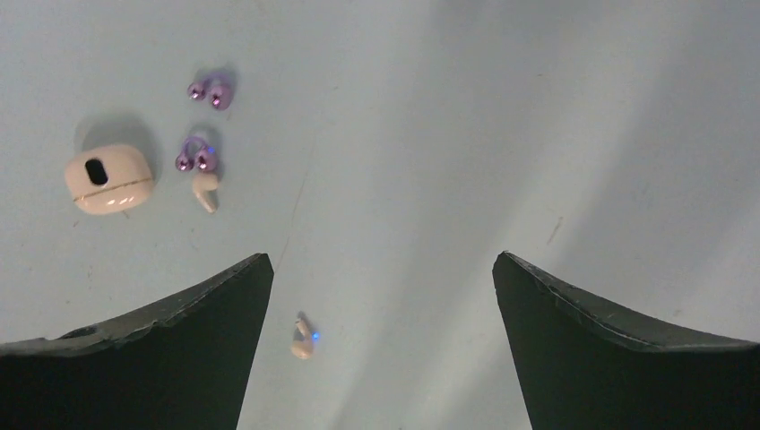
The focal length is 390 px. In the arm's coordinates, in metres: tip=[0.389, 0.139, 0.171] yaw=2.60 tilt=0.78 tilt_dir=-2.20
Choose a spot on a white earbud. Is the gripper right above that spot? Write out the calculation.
White earbud: pixel (204, 179)
Where the gripper would land: (366, 217)
Error right in the picture ~ -0.119 m
Error up in the picture ~ 0.030 m
Picture right, in the arm's axes = (cos(yaw), sin(yaw)) = (cos(2.60), sin(2.60)) = (-0.857, 0.516)
Picture up, in the arm's axes = (-sin(yaw), cos(yaw)) = (-0.516, -0.857)
Move = error right * picture right + error up * picture up = -0.119 * (-0.857, 0.516) + 0.030 * (-0.516, -0.857) = (0.087, -0.087) m
New position = tip + move = (0.389, 0.139) + (0.087, -0.087) = (0.476, 0.052) m
Distance to move = sqrt(0.087**2 + (-0.087)**2) = 0.123 m
Lined up (within 0.02 m)? 0.123 >= 0.02, so no
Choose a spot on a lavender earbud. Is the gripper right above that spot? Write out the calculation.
Lavender earbud: pixel (214, 85)
Where the gripper would land: (366, 217)
Error right in the picture ~ -0.107 m
Error up in the picture ~ 0.097 m
Picture right, in the arm's axes = (cos(yaw), sin(yaw)) = (cos(2.60), sin(2.60)) = (-0.857, 0.516)
Picture up, in the arm's axes = (-sin(yaw), cos(yaw)) = (-0.516, -0.857)
Move = error right * picture right + error up * picture up = -0.107 * (-0.857, 0.516) + 0.097 * (-0.516, -0.857) = (0.042, -0.138) m
New position = tip + move = (0.389, 0.139) + (0.042, -0.138) = (0.431, 0.001) m
Distance to move = sqrt(0.042**2 + (-0.138)**2) = 0.144 m
Lined up (within 0.02 m)? 0.144 >= 0.02, so no
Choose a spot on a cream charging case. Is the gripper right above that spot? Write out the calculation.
Cream charging case: pixel (109, 176)
Where the gripper would land: (366, 217)
Error right in the picture ~ -0.176 m
Error up in the picture ~ 0.032 m
Picture right, in the arm's axes = (cos(yaw), sin(yaw)) = (cos(2.60), sin(2.60)) = (-0.857, 0.516)
Picture up, in the arm's axes = (-sin(yaw), cos(yaw)) = (-0.516, -0.857)
Move = error right * picture right + error up * picture up = -0.176 * (-0.857, 0.516) + 0.032 * (-0.516, -0.857) = (0.134, -0.118) m
New position = tip + move = (0.389, 0.139) + (0.134, -0.118) = (0.523, 0.021) m
Distance to move = sqrt(0.134**2 + (-0.118)**2) = 0.179 m
Lined up (within 0.02 m)? 0.179 >= 0.02, so no
